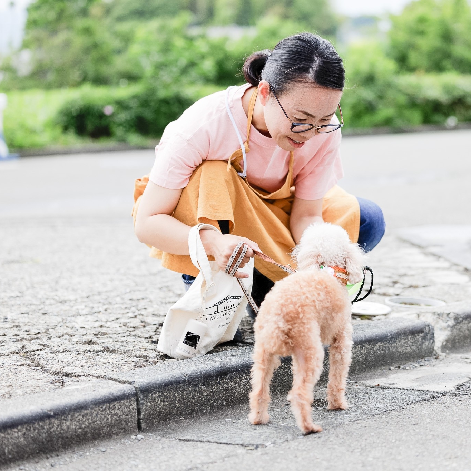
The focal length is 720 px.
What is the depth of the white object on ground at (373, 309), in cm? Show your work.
Endpoints: (351, 307), (391, 309)
Real size ≈ 22.8 cm
Size in pixels = √((391 − 351)² + (309 − 307)²) = 40 px
Depth = focal length × real size / size in pixels = 720 × 22.8 / 40 = 410.4 cm
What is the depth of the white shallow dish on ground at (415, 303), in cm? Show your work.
Endpoints: (385, 301), (446, 304)
Real size ≈ 37.2 cm
Size in pixels = √((446 − 385)² + (304 − 301)²) = 61 px
Depth = focal length × real size / size in pixels = 720 × 37.2 / 61 = 439.1 cm
